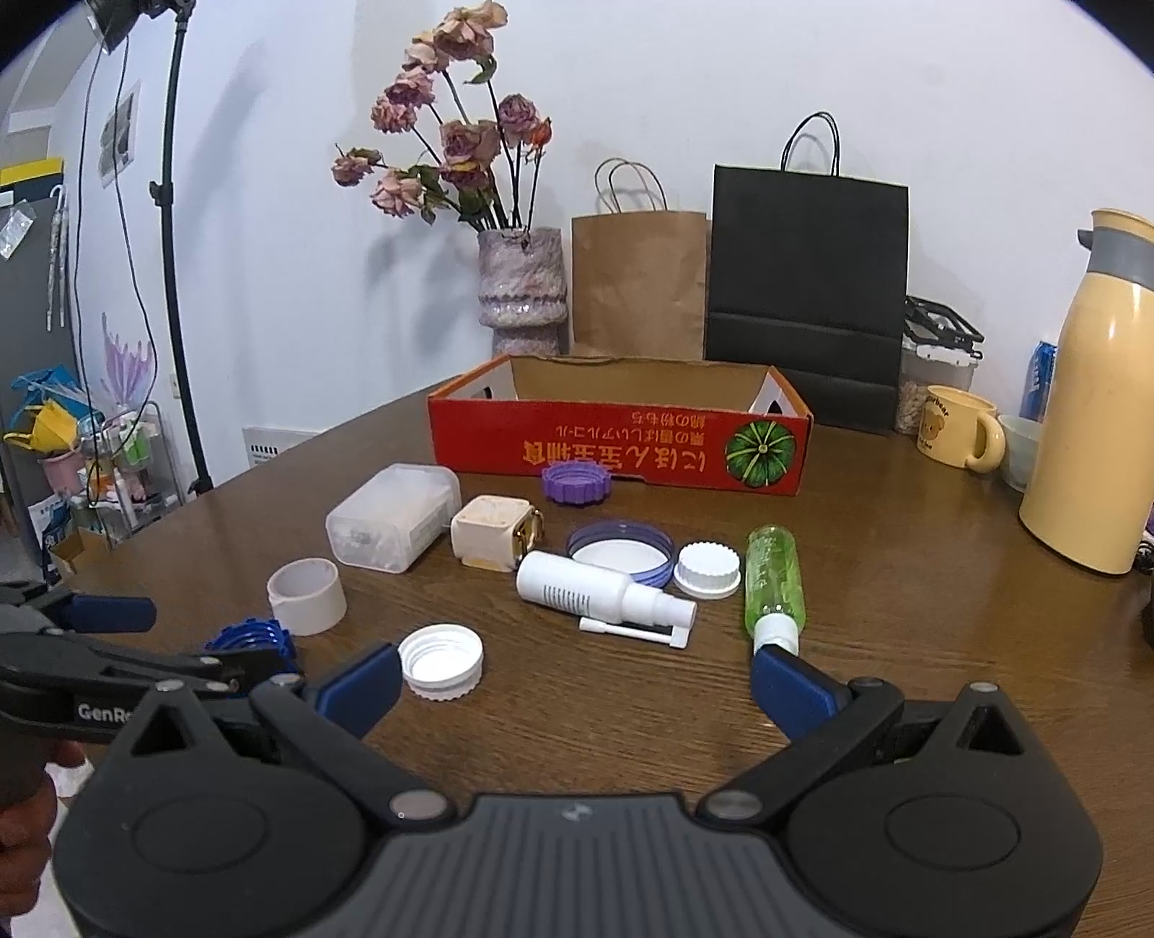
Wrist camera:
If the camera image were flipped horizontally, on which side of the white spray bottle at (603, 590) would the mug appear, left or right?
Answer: left
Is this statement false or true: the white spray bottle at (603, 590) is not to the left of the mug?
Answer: false
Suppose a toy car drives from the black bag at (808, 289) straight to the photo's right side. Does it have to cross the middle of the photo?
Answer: no
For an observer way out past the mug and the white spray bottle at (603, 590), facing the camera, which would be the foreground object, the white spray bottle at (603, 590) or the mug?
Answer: the mug
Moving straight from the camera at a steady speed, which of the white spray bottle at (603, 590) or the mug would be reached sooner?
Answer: the white spray bottle
